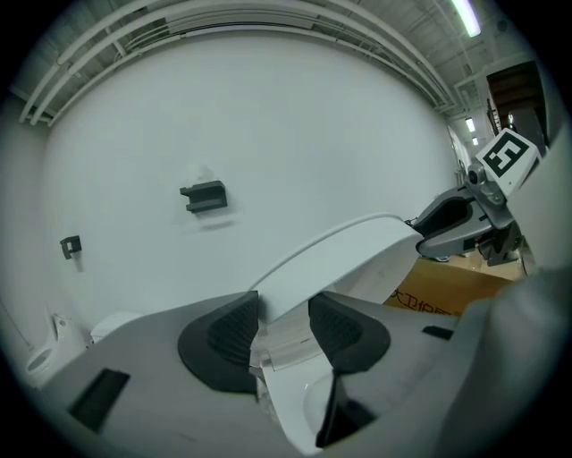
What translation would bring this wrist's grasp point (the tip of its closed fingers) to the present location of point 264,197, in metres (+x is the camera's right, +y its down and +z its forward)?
(-0.109, -0.189, 0.501)

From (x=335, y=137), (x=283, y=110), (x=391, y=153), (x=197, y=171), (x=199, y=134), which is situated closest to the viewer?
(x=197, y=171)

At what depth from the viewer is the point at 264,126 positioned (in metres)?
0.58

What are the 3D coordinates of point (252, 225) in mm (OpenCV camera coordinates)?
(-154, -3, 607)

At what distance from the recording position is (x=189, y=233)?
53.8 centimetres

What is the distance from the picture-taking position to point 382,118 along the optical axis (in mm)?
787

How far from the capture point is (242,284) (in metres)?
0.61

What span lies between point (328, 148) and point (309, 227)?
46.1cm

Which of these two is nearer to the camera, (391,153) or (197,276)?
(197,276)

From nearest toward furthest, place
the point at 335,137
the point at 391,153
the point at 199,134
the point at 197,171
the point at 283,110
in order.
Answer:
the point at 197,171 → the point at 199,134 → the point at 283,110 → the point at 335,137 → the point at 391,153

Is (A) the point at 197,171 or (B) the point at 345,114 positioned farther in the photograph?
(B) the point at 345,114

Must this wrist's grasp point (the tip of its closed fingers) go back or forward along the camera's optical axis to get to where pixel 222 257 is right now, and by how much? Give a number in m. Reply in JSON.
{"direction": "forward", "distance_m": 0.472}

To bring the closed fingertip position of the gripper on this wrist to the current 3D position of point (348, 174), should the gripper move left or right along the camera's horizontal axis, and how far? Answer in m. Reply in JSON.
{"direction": "right", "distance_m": 0.352}

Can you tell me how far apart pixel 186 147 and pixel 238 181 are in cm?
31.9

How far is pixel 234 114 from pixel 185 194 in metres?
0.47

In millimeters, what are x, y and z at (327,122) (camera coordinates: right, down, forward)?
(248, -623, 667)

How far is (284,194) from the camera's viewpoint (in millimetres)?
633

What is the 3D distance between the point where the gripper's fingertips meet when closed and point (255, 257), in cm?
54.0

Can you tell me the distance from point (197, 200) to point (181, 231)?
0.16 metres

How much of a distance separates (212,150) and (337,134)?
695mm

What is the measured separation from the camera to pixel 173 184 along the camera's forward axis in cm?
50.2

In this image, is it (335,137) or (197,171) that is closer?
(197,171)

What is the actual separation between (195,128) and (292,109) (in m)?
0.53

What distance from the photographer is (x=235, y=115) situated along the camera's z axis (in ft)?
1.79

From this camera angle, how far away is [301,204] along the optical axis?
65.7 cm

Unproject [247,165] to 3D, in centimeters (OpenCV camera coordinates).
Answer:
(-18.0, -28.1, 58.1)

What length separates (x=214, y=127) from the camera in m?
0.53
